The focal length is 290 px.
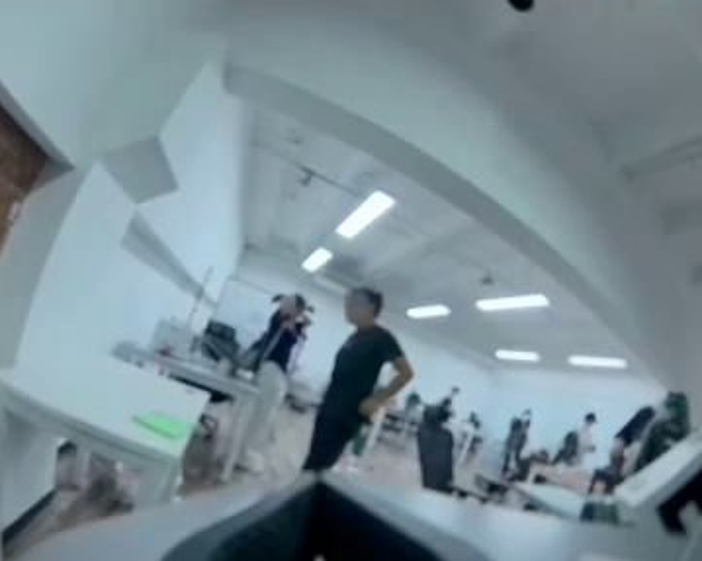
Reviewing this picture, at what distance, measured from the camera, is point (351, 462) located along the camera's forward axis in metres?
3.301

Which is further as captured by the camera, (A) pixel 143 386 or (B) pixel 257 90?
(B) pixel 257 90

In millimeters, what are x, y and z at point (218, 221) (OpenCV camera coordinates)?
(-1381, -653, 2918)

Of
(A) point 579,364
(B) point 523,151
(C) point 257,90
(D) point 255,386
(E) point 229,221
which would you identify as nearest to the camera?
(C) point 257,90

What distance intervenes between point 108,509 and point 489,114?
2.914 metres

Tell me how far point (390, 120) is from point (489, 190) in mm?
590

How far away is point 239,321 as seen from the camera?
3.327m

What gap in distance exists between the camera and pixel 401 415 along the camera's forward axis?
4.658m

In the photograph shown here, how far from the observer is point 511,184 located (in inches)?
59.00

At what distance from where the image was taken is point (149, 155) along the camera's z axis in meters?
0.866

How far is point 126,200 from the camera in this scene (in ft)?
3.262

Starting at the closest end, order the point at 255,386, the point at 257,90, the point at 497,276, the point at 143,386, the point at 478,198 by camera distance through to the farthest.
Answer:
1. the point at 143,386
2. the point at 257,90
3. the point at 478,198
4. the point at 255,386
5. the point at 497,276

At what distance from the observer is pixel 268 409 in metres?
2.137

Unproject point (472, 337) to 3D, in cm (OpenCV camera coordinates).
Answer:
(248.7, 110.0, 576.4)

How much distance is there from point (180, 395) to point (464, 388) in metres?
5.270

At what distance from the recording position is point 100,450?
0.489 meters

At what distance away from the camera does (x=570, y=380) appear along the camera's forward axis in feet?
15.492

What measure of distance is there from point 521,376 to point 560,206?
486.6cm

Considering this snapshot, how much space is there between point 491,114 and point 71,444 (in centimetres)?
321.1

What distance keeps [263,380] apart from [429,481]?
56.37 inches

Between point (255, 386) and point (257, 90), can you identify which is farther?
point (255, 386)

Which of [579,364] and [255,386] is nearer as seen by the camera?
[255,386]

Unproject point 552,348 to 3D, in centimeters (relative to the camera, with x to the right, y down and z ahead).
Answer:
(419.0, 126.8, 543.6)
